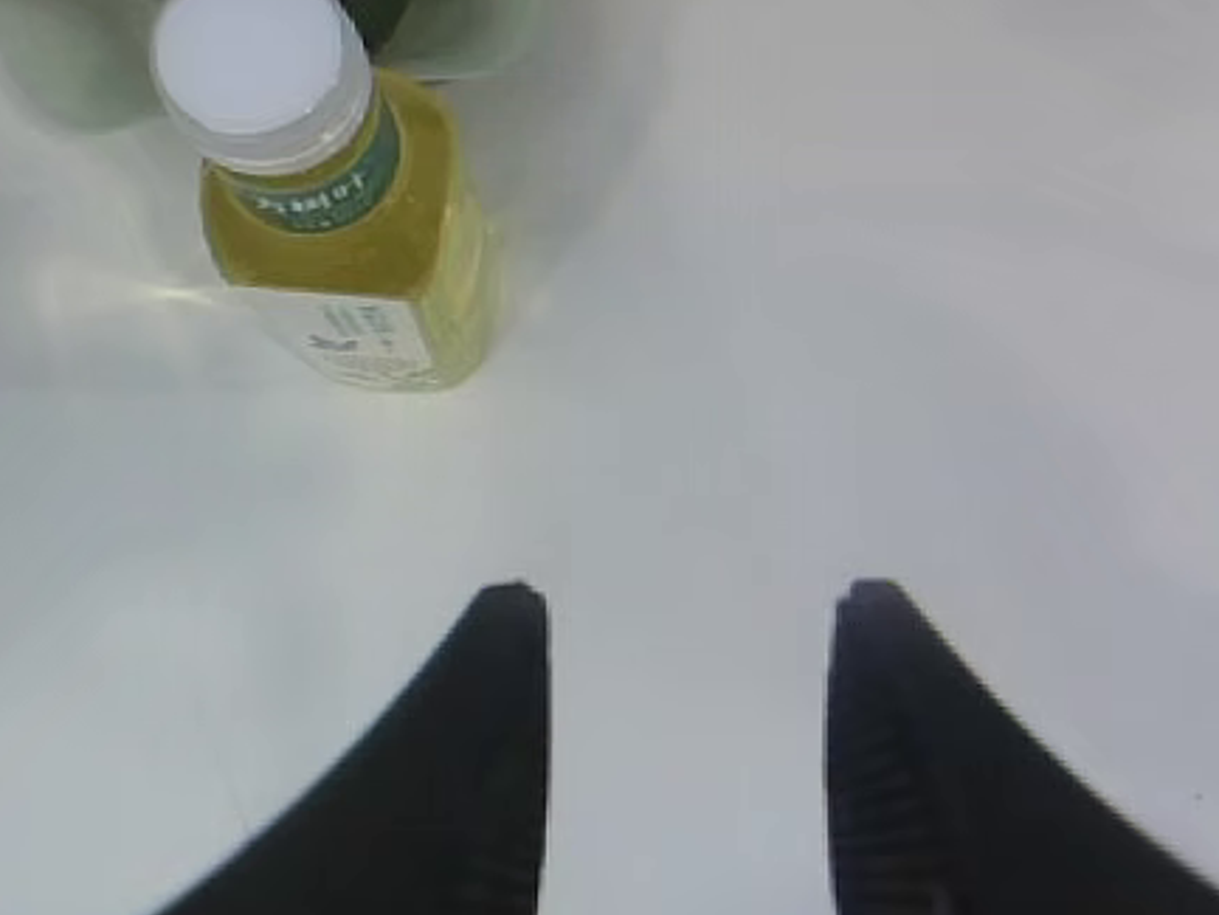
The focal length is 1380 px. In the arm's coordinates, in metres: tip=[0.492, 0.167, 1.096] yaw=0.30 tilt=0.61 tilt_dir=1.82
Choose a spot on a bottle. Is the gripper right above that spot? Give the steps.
Bottle: at (344, 226)
Going straight down, the gripper lands at: (635, 661)
Error right in the image ~ -0.071 m
Error up in the image ~ 0.098 m
Image right, in the arm's axes = (cos(yaw), sin(yaw)) = (cos(0.30), sin(0.30)) = (0.955, 0.296)
Image up, in the arm's axes = (-sin(yaw), cos(yaw)) = (-0.296, 0.955)
Move = error right * image right + error up * image up = -0.071 * (0.955, 0.296) + 0.098 * (-0.296, 0.955) = (-0.097, 0.073) m
Goal = tip + move = (0.492, 0.167) + (-0.097, 0.073) = (0.395, 0.240) m
Length of the move = sqrt((-0.097)**2 + 0.073**2) = 0.121 m
Lined up (within 0.02 m)? 0.121 >= 0.02, so no
